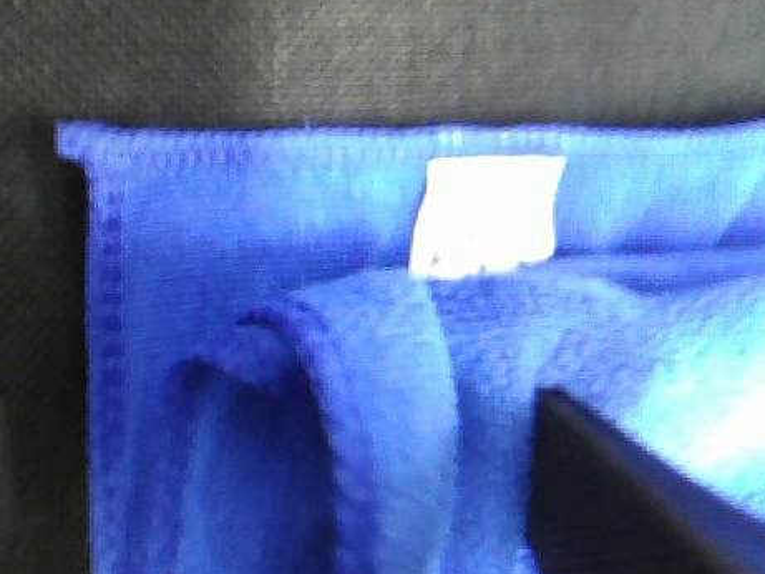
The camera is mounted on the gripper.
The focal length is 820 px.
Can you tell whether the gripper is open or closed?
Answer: No, only a dark shape that may be part of the gripper is in view, so it isn't clear whether it is open or closed.
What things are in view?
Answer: Blue cloth, white tag, dark surface, blurry black object
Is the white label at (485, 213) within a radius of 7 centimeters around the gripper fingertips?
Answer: yes
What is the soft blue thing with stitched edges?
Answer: It is a blue cloth, which looks like a small towel.
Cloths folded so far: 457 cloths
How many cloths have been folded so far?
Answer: So far, 457 cloths have been folded.
